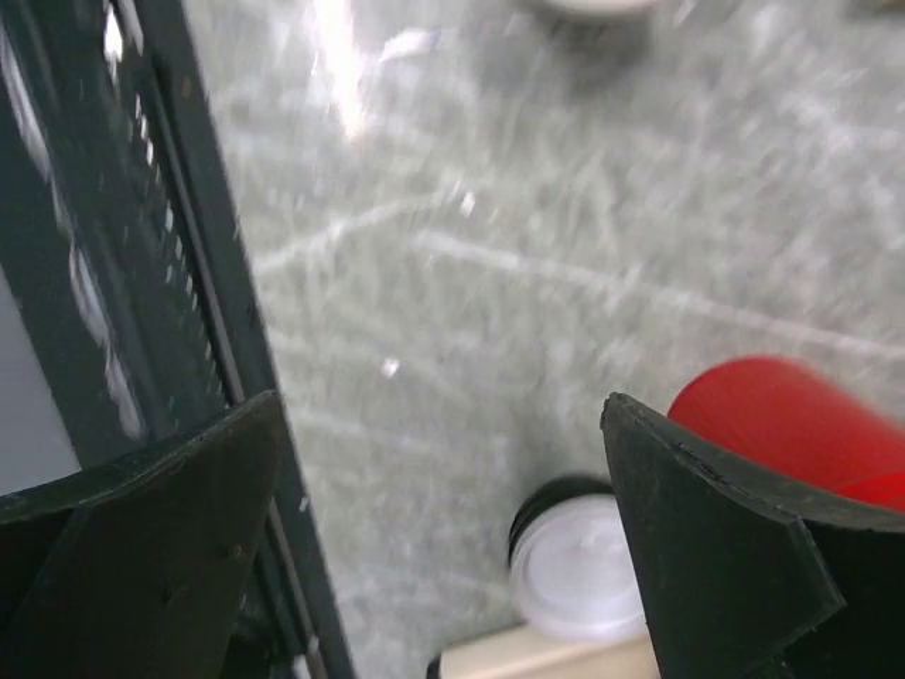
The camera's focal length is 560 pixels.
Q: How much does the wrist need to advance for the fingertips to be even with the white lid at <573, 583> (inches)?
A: approximately 0.6 inches
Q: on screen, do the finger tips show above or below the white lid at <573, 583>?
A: above
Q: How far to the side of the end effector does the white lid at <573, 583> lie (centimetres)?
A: right by 7.0 centimetres
